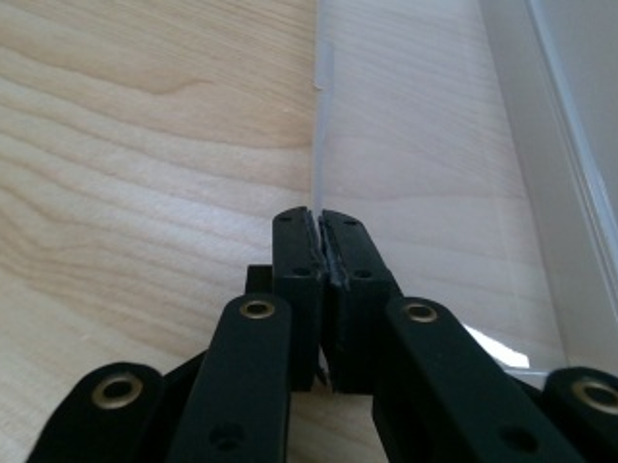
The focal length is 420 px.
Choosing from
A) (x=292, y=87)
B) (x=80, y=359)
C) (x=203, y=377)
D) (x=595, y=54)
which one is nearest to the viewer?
(x=203, y=377)

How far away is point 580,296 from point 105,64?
0.162 metres

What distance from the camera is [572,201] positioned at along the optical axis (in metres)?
0.131

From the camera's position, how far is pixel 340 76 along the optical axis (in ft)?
0.492

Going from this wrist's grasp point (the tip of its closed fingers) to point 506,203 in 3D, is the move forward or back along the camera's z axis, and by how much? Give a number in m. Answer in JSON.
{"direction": "forward", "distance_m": 0.021}

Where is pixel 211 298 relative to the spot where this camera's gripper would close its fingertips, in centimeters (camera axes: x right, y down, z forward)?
(-2.6, 0.9, -0.4)

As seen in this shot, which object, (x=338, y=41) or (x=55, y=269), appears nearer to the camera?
(x=55, y=269)

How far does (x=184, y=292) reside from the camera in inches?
4.26

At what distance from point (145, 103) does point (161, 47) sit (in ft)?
0.088

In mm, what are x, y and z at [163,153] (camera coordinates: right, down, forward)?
(-45, -24, 126)

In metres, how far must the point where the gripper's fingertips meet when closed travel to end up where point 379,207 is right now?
0.030

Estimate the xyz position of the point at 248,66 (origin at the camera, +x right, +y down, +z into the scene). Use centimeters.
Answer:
(-2.2, -5.8, 14.7)

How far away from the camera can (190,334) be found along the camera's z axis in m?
0.104

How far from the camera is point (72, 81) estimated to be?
134mm

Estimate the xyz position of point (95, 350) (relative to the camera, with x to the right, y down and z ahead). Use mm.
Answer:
(-52, 29, 99)

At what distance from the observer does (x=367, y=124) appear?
141 mm

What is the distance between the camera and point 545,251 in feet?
0.418

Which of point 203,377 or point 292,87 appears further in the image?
point 292,87

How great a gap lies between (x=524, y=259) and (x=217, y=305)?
8.8 centimetres

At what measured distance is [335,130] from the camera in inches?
5.46

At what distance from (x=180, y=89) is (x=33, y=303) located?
0.265 feet

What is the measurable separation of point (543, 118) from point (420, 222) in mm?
67

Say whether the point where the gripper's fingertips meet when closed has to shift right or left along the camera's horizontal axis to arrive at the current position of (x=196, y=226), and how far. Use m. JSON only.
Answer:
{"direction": "left", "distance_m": 0.033}

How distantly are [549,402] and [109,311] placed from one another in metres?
0.095

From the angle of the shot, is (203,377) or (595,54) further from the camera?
(595,54)

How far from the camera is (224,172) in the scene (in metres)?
0.126

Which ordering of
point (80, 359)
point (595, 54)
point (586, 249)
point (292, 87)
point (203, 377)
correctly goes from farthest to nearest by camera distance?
point (595, 54)
point (292, 87)
point (586, 249)
point (80, 359)
point (203, 377)
